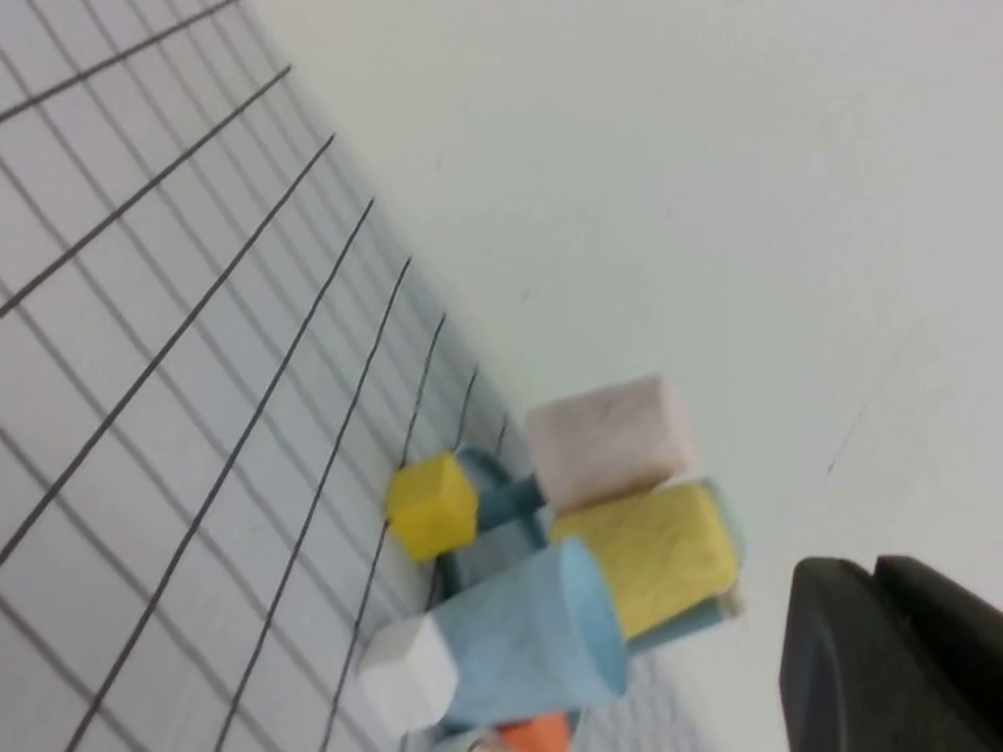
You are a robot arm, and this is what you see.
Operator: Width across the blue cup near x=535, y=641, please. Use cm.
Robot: Roughly 8.6 cm.
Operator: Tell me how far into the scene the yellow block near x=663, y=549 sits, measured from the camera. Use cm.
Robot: Roughly 49.7 cm.
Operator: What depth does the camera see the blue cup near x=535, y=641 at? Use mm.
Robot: Roughly 428 mm.
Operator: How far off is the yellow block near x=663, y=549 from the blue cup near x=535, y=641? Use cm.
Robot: Roughly 10.2 cm.
